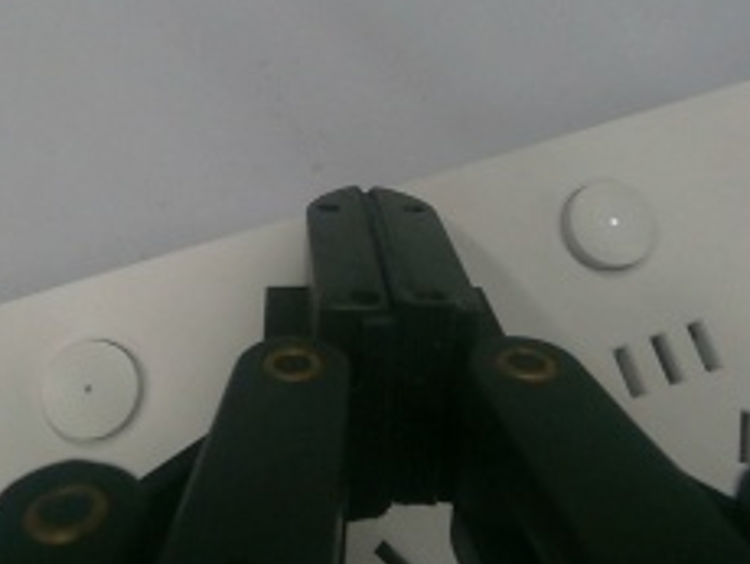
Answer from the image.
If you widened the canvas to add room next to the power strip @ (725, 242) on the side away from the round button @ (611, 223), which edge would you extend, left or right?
Right
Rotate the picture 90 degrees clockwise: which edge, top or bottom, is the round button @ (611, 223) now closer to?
Bottom
